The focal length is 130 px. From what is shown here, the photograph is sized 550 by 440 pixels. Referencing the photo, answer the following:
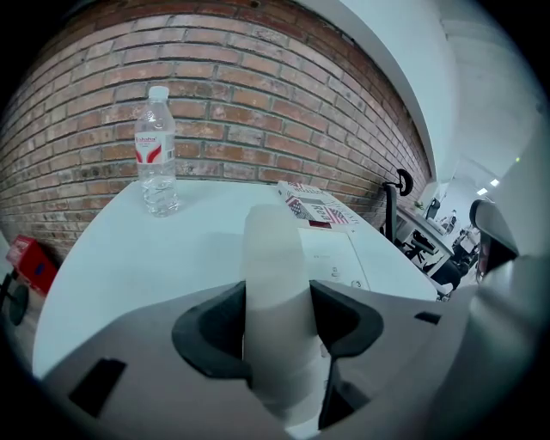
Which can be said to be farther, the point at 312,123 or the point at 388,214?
the point at 388,214

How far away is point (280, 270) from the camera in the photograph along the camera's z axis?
91 millimetres

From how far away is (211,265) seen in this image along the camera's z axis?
172 millimetres

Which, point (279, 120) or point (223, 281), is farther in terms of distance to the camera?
point (279, 120)

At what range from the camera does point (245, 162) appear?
0.415 m

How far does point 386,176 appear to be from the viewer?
2.560ft

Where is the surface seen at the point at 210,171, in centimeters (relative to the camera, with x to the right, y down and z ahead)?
(-21.6, -15.9, 38.7)

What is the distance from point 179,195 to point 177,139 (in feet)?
0.578

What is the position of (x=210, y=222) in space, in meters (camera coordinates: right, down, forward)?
(-0.133, 0.005, 0.244)

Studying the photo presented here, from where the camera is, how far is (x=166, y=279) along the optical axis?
131 millimetres

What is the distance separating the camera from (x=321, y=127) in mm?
428

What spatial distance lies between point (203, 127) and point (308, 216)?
390 millimetres

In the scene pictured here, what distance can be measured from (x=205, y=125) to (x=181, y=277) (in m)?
0.395

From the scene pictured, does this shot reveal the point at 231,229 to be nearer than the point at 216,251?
No

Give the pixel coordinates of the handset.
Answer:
(273, 254)

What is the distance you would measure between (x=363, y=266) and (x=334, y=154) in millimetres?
494

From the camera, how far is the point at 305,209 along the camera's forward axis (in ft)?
1.029

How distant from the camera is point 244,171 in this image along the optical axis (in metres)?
0.431
